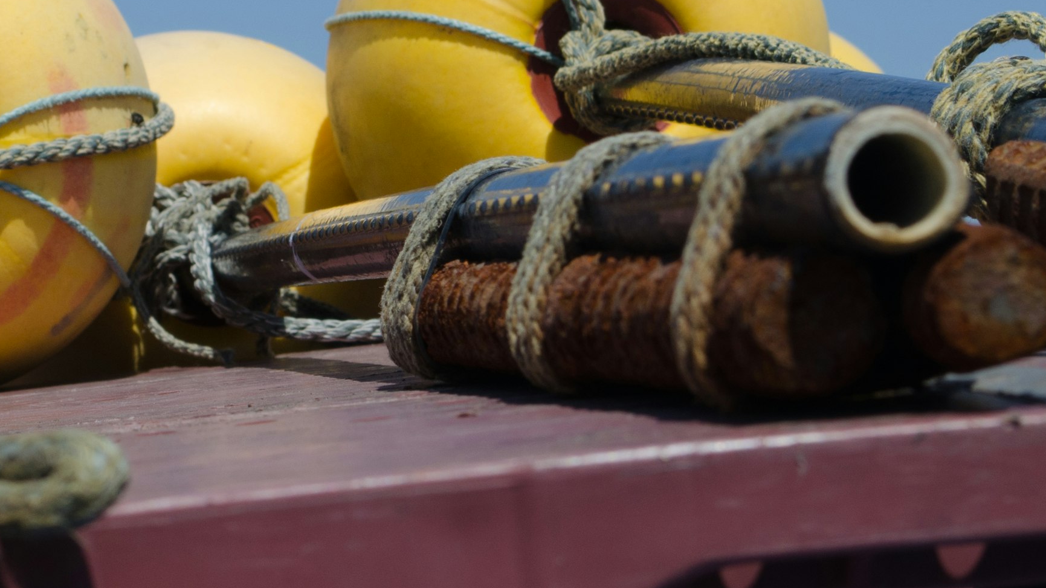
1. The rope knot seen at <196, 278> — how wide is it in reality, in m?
0.131 metres
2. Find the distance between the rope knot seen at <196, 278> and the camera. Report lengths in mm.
1570 millimetres
